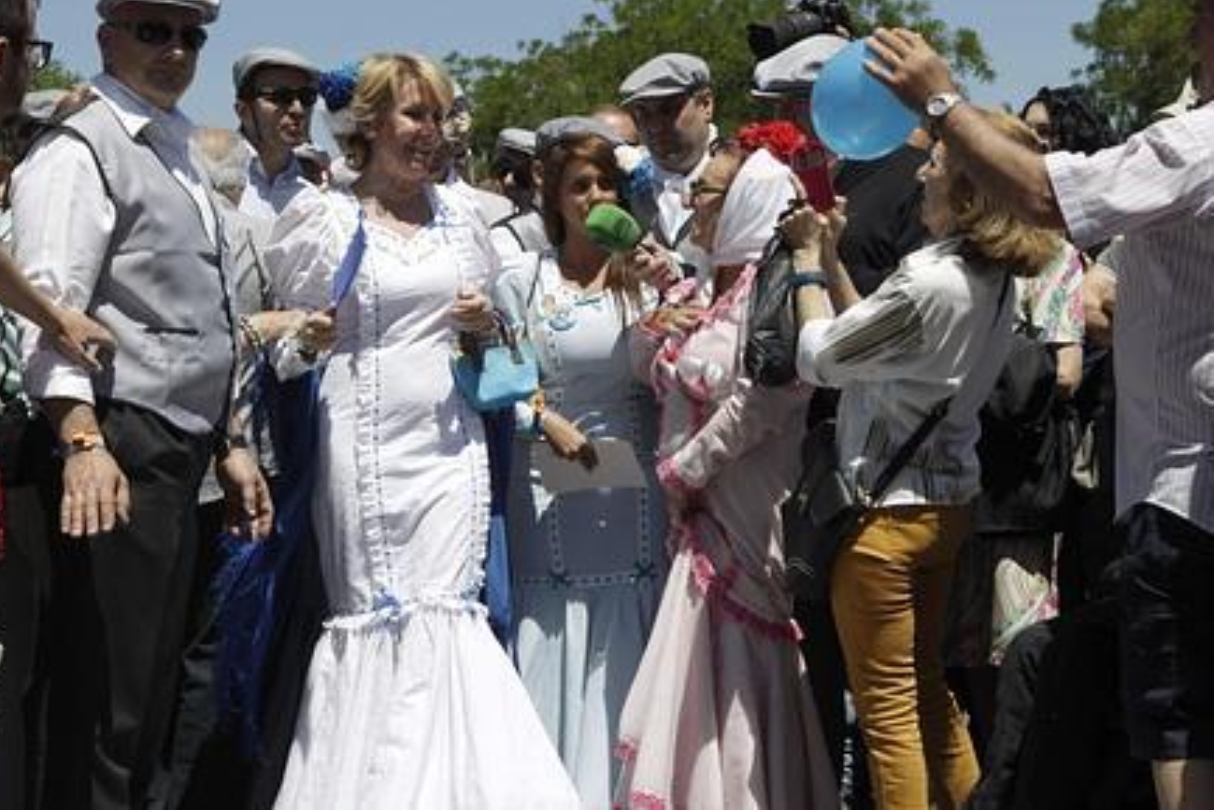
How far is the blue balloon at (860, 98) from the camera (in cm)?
475.4
